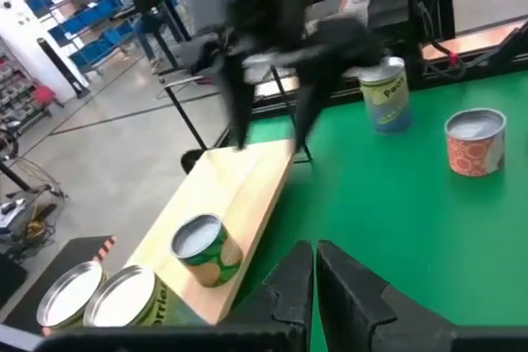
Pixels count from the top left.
Work out how far the gripper fingertips are from the wide can @ 205,248. ~259 mm
how far the peach-labelled can @ 474,128 from gripper fingers ~382 mm
